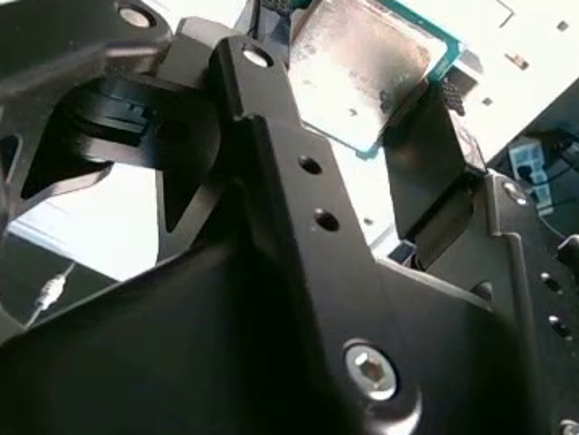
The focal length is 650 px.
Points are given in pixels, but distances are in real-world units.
1. Please estimate how far pixel (311, 23) lies from pixel (92, 21). Tell me briefly.
Roughly 55 millimetres in a straight line.
2. How far off is pixel (445, 10) from pixel (293, 183)? Tell me briefly.
Best guess: 419 millimetres.
3. How far off is pixel (311, 23) from whoever took this picture? Answer in a sentence.
The camera is 142 millimetres from pixel (311, 23).
4. Order pixel (293, 183) and pixel (102, 133) by distance to the camera: which is closest? Answer in a sentence.
I'd say pixel (293, 183).
5. distance camera pixel (80, 33)
Answer in a sentence.
It's roughly 98 millimetres from the lens.
